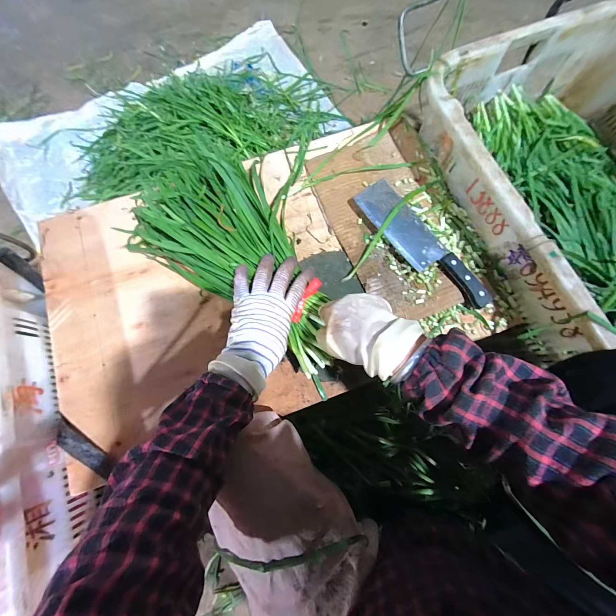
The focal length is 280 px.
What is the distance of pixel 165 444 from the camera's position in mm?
235

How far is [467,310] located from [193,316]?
0.447 m

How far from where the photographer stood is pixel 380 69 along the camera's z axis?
873 mm

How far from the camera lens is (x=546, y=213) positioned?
47.2cm

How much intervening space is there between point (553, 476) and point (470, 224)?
1.307ft

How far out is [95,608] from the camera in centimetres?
16.5

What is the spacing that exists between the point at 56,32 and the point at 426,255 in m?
1.379

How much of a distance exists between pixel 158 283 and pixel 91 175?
57.8cm

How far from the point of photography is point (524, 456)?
0.202m

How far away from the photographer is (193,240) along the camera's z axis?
1.383ft

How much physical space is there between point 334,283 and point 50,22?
1.344 meters

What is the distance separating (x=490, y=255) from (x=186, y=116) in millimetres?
699

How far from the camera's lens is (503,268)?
0.453 metres

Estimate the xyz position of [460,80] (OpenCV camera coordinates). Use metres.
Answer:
(0.268, -0.402, 0.486)

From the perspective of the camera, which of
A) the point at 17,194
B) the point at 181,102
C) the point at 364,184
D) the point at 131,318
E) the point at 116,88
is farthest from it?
the point at 116,88

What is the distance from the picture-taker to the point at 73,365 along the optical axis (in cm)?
42.7

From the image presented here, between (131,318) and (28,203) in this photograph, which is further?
(28,203)

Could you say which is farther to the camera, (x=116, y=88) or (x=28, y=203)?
(x=116, y=88)

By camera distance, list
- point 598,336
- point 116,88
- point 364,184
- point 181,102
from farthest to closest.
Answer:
point 116,88
point 181,102
point 364,184
point 598,336

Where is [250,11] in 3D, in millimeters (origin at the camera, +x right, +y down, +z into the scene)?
(-196, -1009, 940)

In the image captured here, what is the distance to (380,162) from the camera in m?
0.510

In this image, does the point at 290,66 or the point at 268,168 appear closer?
the point at 268,168

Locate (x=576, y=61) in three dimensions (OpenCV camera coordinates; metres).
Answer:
(0.534, -0.490, 0.548)
